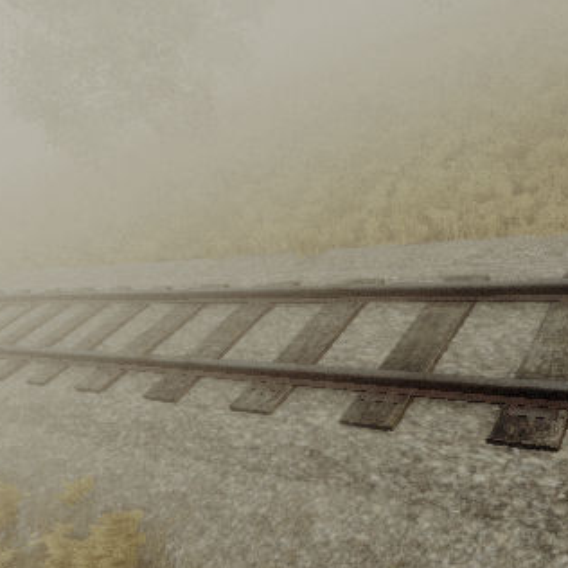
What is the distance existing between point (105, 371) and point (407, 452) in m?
4.70

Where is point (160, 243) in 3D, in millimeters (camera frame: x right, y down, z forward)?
(-2622, -791, 13957)

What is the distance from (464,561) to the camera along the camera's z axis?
135 inches

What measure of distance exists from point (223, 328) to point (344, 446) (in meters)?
3.24

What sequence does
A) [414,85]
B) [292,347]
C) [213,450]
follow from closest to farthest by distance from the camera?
[213,450]
[292,347]
[414,85]

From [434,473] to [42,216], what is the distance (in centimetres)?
2131

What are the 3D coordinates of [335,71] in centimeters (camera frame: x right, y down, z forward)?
(281, -1021, 3020)

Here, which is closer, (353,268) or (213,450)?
(213,450)

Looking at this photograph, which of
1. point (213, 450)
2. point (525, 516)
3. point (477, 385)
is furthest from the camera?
point (213, 450)

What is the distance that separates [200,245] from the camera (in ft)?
42.4

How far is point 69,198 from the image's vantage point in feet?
80.9

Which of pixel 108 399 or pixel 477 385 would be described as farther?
pixel 108 399

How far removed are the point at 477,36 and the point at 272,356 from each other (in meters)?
22.8

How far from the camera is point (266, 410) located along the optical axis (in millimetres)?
5557

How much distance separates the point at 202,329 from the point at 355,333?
246cm

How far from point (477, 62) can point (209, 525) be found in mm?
18672

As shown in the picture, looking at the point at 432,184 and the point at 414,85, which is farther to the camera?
the point at 414,85

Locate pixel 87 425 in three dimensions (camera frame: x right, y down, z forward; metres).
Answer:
(-2.22, 1.68, 7.03)

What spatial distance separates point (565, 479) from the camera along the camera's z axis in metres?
3.50

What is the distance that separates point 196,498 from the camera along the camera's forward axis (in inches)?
202

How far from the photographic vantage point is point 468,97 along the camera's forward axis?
623 inches

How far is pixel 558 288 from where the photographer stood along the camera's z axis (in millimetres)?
5254

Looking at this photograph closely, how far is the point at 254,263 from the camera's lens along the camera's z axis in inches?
393
